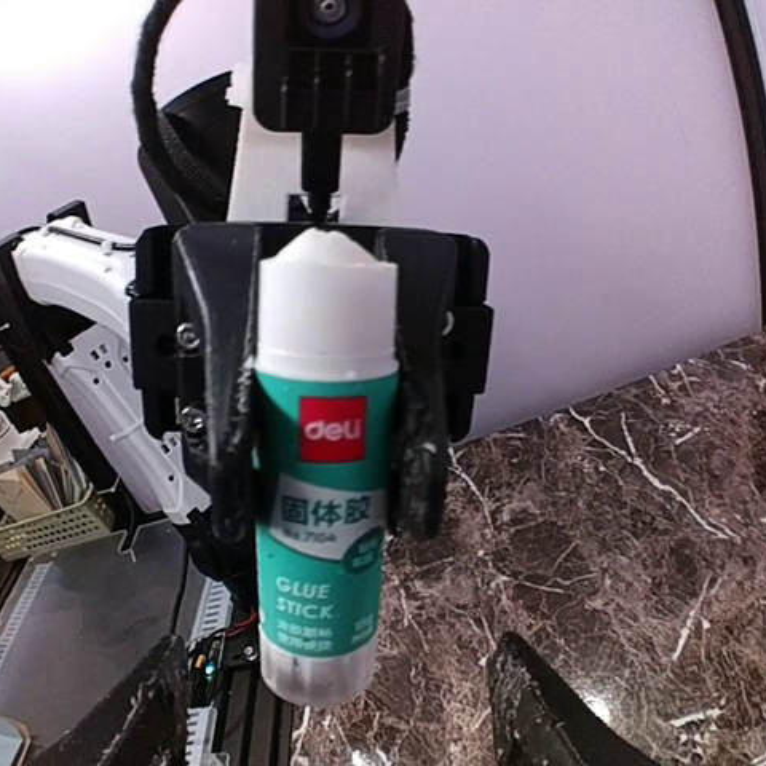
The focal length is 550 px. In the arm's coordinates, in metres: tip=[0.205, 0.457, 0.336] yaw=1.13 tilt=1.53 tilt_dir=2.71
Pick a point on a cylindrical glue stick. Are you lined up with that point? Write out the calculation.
Cylindrical glue stick: at (326, 307)
Going straight down, the gripper lands at: (339, 661)
Gap right in the picture ≈ 0.020 m (measured parallel to the ground, though from here the point appears left of the landing spot)
Gap up in the picture ≈ 0.013 m
Picture right, in the arm's axes = (cos(yaw), sin(yaw)) = (cos(1.13), sin(1.13)) = (0.427, 0.904)
Picture up, in the arm's axes = (-sin(yaw), cos(yaw)) = (-0.904, 0.427)
Move = gap right × picture right + gap up × picture up = 0.020 × (0.427, 0.904) + 0.013 × (-0.904, 0.427) = (-0.003, 0.024) m
Target = tip + move = (0.205, 0.457) + (-0.003, 0.024) = (0.202, 0.481) m
Distance to move = √((-0.003)² + 0.024²) = 0.024 m
Lined up (within 0.02 m)? 0.024 ≥ 0.02, so no
